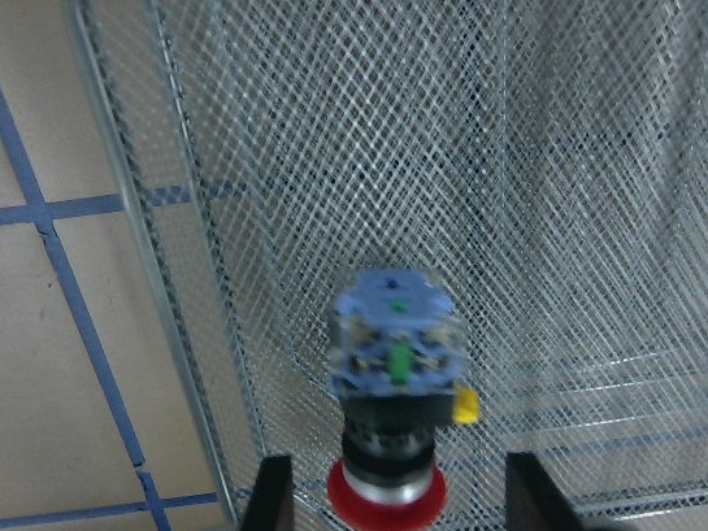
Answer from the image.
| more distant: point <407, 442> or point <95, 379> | point <95, 379> |
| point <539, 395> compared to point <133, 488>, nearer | point <539, 395> |
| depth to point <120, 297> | 0.356 m |
